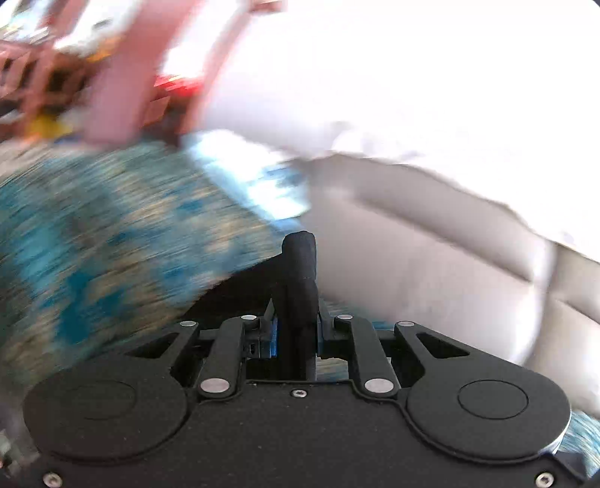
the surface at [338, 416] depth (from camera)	0.050 m
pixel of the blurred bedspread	[94, 233]
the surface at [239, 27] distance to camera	0.525 m
